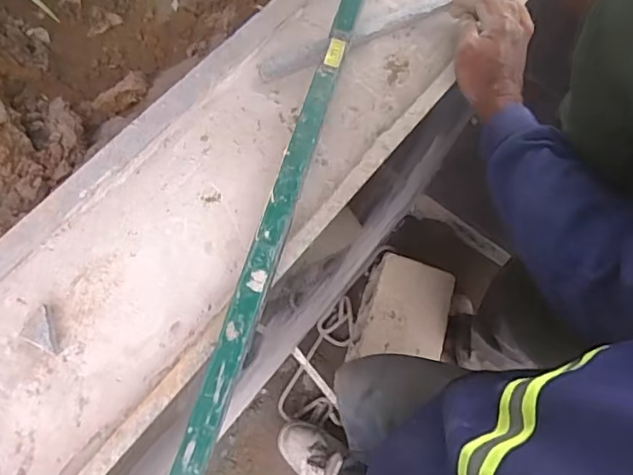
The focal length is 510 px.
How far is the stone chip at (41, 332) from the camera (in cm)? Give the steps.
Edge pixels: (48, 303), (48, 353)
Physical size ≈ 4.6 cm
Apparent size = 353 − 303 = 50 px
Depth = focal length × physical size / apparent size = 510 × 4.6 / 50 = 46.9 cm
